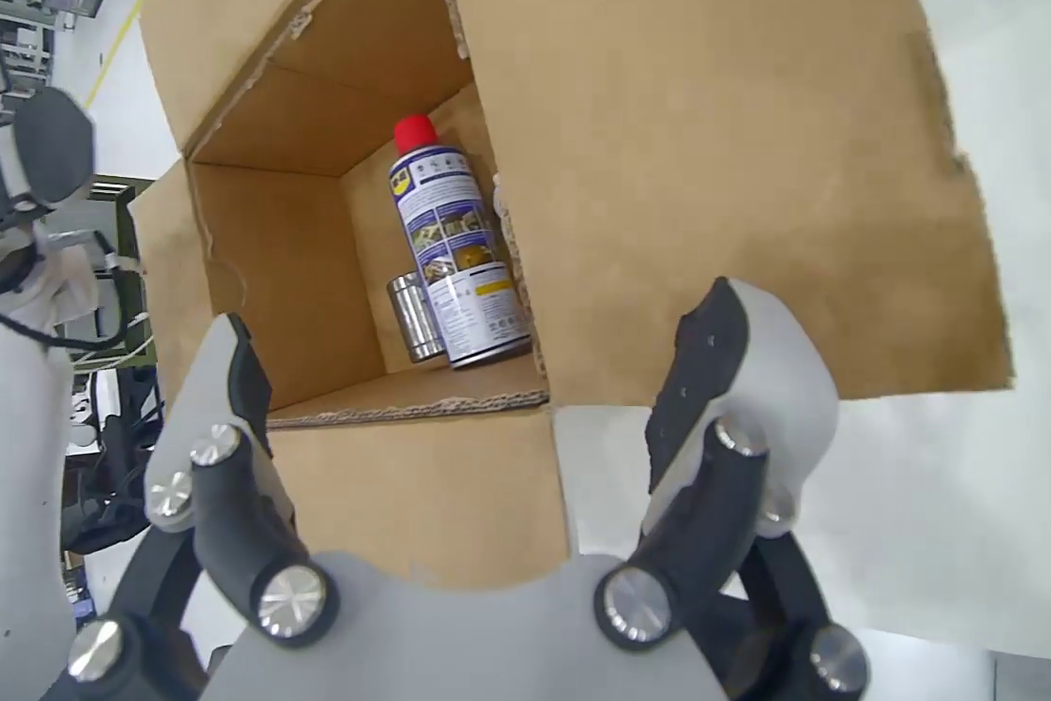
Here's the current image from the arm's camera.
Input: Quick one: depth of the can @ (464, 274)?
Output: 31.6 cm
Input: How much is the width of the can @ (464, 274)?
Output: 6.1 cm
